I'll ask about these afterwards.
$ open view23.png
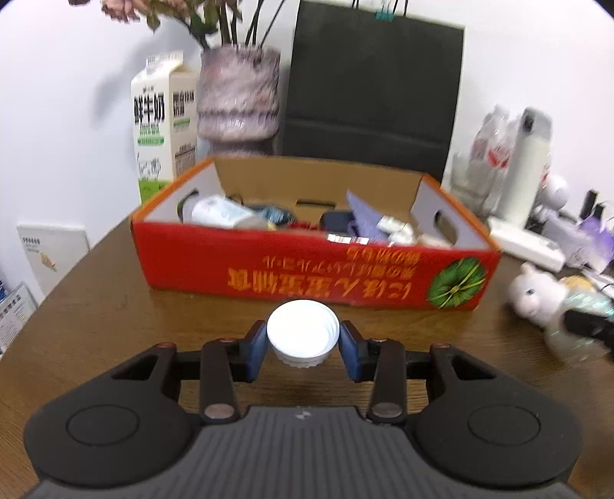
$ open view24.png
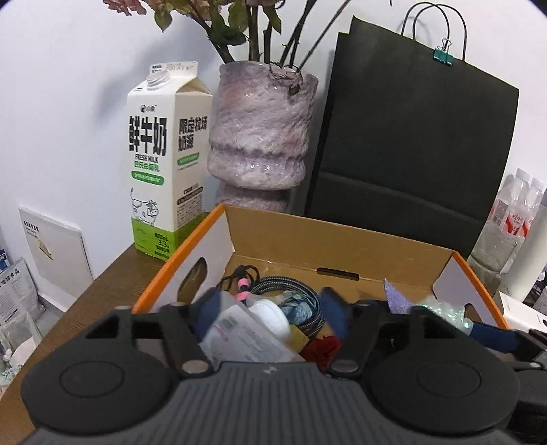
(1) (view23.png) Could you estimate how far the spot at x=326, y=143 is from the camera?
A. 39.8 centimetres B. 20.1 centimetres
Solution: A. 39.8 centimetres
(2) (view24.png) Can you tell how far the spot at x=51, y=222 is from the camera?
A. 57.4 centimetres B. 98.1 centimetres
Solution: A. 57.4 centimetres
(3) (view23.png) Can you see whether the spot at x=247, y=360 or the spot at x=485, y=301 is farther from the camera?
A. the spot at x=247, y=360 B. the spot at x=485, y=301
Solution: B. the spot at x=485, y=301
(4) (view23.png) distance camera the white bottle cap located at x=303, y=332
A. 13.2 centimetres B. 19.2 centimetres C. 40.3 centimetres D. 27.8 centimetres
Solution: A. 13.2 centimetres
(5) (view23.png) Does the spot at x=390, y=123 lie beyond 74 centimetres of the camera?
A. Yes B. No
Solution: B. No
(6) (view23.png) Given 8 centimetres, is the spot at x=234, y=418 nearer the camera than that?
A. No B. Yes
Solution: B. Yes
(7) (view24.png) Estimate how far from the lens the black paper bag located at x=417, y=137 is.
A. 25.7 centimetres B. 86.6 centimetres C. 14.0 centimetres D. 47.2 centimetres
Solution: A. 25.7 centimetres
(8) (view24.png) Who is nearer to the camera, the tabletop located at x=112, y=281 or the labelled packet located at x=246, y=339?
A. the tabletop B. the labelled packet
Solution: B. the labelled packet
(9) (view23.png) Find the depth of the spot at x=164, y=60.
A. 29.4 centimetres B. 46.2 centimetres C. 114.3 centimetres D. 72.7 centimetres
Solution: A. 29.4 centimetres
